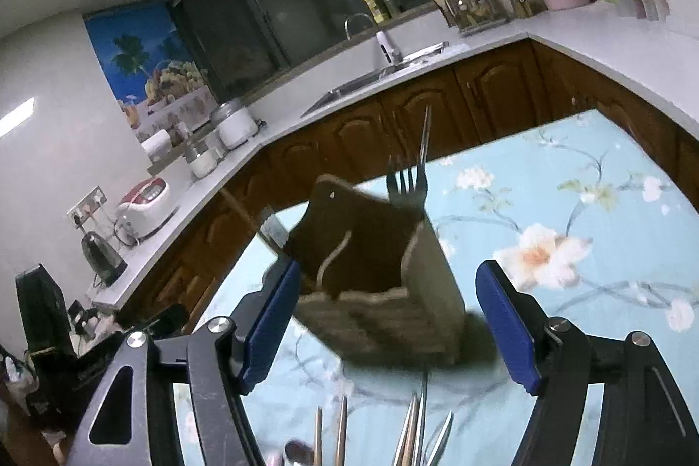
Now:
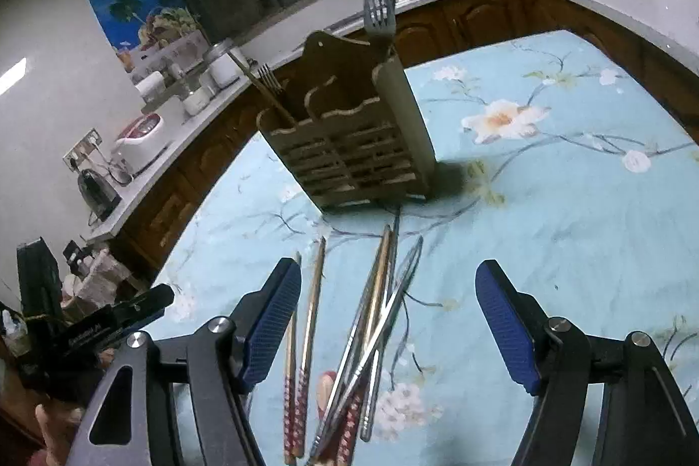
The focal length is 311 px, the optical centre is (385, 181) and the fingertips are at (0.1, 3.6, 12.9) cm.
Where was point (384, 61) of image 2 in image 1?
[413, 232]
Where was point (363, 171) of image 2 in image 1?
[387, 339]
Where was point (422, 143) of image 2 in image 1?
[450, 301]
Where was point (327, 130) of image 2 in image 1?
[346, 308]
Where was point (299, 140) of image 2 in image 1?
[315, 309]
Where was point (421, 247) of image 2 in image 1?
[450, 424]
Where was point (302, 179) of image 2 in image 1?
[319, 335]
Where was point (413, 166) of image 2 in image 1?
[441, 340]
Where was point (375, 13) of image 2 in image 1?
[401, 175]
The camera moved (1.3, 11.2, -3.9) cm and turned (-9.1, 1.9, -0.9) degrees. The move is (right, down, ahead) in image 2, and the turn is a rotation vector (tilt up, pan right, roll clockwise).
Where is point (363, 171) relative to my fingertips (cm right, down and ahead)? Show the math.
In image 1: (387, 339)
Lens distortion: too large to triangulate
Depth ≈ 31.4 cm
Right of the camera = (x − centre x) × depth / focal length = (363 − 385) × 31.4 / 311 = -2.2 cm
Down from the camera = (y − centre y) × depth / focal length = (171 − 181) × 31.4 / 311 = -1.0 cm
From the fingertips = (right, down, depth) − fingertips = (-2.2, -1.0, 31.4) − (0.1, 3.6, 12.9) = (-2.3, -4.6, 18.5) cm
Between the fingers? no
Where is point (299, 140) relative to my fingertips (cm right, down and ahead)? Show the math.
In image 1: (315, 309)
Lens distortion: too large to triangulate
Depth ≈ 30.3 cm
Right of the camera ≈ -8.7 cm
Down from the camera ≈ -4.1 cm
From the fingertips = (right, down, depth) − fingertips = (-8.7, -4.1, 30.3) − (0.1, 3.6, 12.9) = (-8.8, -7.7, 17.4) cm
Between the fingers? no
